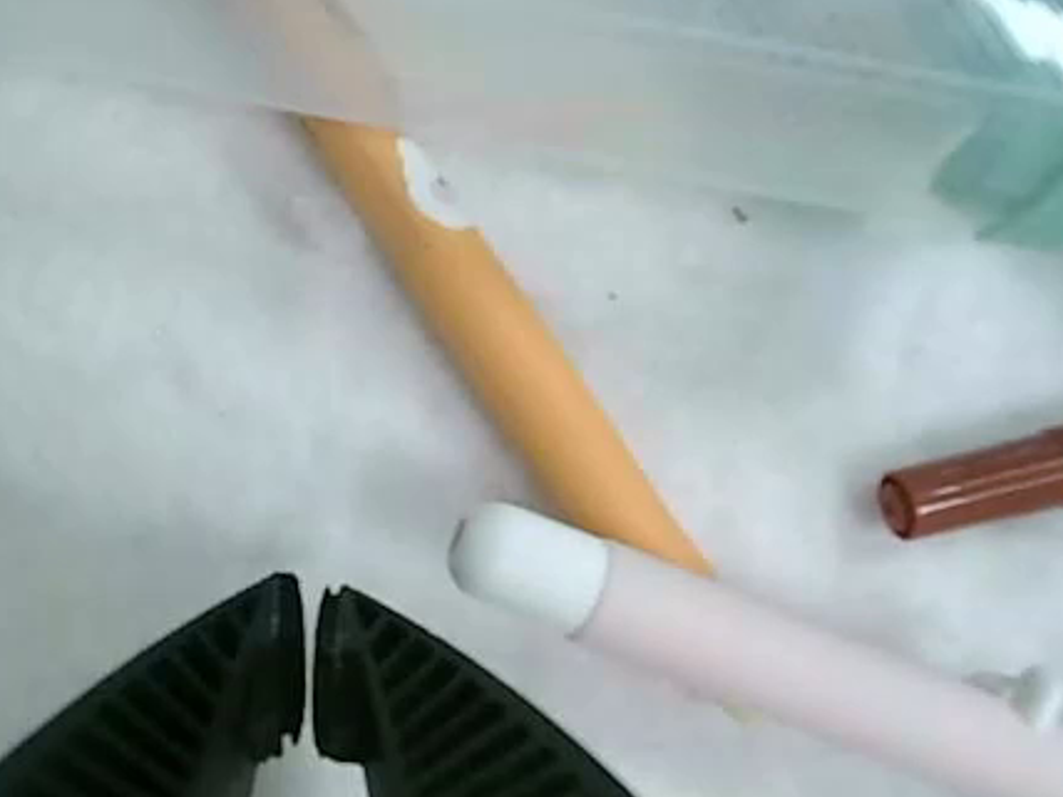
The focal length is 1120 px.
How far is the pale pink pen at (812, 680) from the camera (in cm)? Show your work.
Real size ≈ 1.3 cm
Endpoints: (795, 725), (832, 633)
Size in pixels = √((832 − 795)² + (725 − 633)²) = 99 px
Distance from the camera = focal length × real size / size in pixels = 1120 × 1.3 / 99 = 14.7 cm
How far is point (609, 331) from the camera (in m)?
0.167
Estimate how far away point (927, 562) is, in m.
0.166
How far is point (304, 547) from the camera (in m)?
0.163
